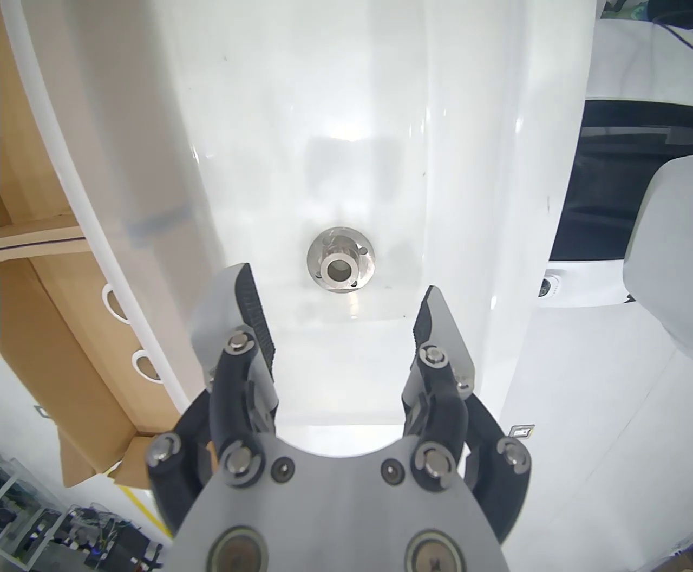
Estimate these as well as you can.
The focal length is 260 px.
How far back from the lens is pixel (x=578, y=252)? Tell me briefly. The camera sees pixel (x=578, y=252) at a depth of 51.8 cm.
How far back from the lens is pixel (x=514, y=264)? Tell me briefly. The camera sees pixel (x=514, y=264) at a depth of 21.0 cm.
How far back from the lens is pixel (x=109, y=235)? Tell me briefly. The camera sees pixel (x=109, y=235) at a depth of 12.8 cm.
How far back from the lens is pixel (x=100, y=481)? Tell me briefly. The camera sees pixel (x=100, y=481) at a depth of 194.1 cm.
How far back from the lens is pixel (x=166, y=65)? Tell me briefly. The camera sees pixel (x=166, y=65) at a depth of 16.2 cm.
